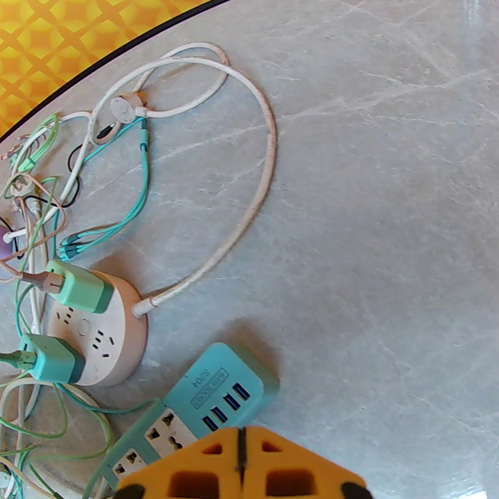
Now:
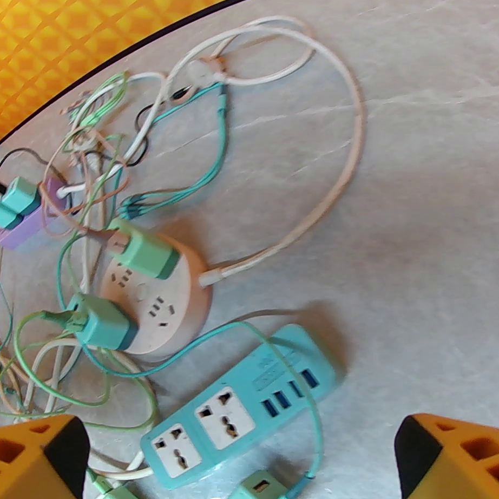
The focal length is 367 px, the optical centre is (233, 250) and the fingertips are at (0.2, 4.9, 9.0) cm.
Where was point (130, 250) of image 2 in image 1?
[64, 289]
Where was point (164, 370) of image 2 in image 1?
[115, 398]
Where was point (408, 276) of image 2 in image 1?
[329, 284]
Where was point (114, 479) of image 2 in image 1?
out of view
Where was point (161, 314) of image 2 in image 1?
[102, 346]
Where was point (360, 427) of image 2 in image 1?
[302, 433]
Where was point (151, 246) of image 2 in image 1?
[84, 283]
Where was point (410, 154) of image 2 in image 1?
[322, 164]
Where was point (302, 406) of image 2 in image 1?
[239, 418]
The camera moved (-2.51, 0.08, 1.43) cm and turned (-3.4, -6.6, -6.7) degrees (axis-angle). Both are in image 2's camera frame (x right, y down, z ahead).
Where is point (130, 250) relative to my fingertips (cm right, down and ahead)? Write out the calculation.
In image 1: (64, 289)
Lens distortion: too large to triangulate
Estimated depth ≈ 24.0 cm
Right of the camera ≈ -7.0 cm
Down from the camera ≈ 0.0 cm
Offset = (right, down, depth) - fingertips = (-7.0, 0.0, 24.0) - (0.2, 4.9, 9.0) = (-7.2, -4.9, 15.0) cm
Would the fingertips close on that exact spot? no
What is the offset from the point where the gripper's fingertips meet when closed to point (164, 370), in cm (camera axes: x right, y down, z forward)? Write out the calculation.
In image 1: (115, 398)
Lens distortion: too large to triangulate
Estimated depth ≈ 28.8 cm
Right of the camera ≈ -5.7 cm
Down from the camera ≈ 10.0 cm
Offset = (right, down, depth) - fingertips = (-5.7, 10.0, 28.8) - (0.2, 4.9, 9.0) = (-5.9, 5.1, 19.8) cm
Would the fingertips close on that exact spot? no
